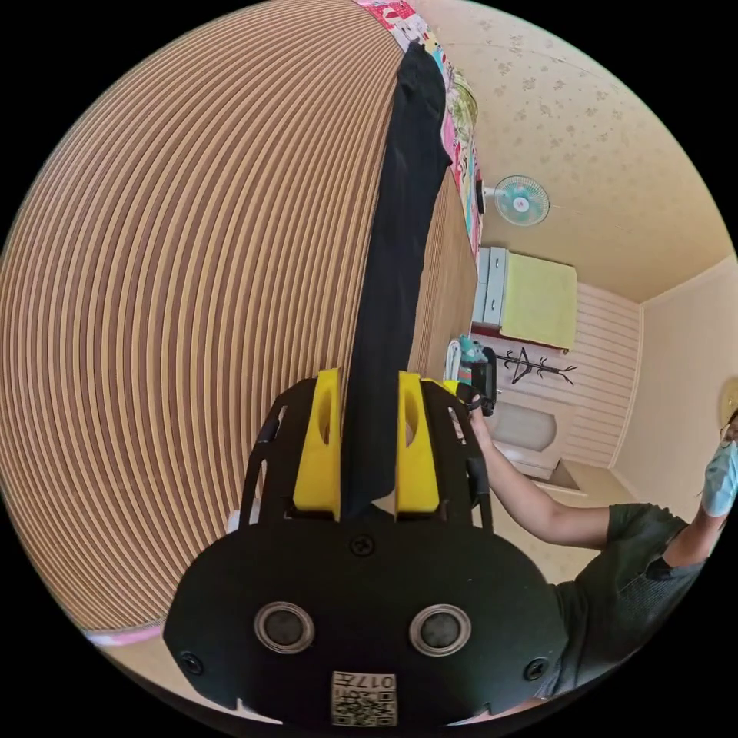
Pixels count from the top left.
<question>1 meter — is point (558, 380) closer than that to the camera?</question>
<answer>no</answer>
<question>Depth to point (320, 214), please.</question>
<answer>182 millimeters</answer>
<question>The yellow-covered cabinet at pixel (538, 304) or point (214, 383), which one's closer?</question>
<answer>point (214, 383)</answer>
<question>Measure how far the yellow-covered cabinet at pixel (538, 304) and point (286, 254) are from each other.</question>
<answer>2905 millimeters</answer>
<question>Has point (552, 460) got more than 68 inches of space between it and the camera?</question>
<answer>yes</answer>
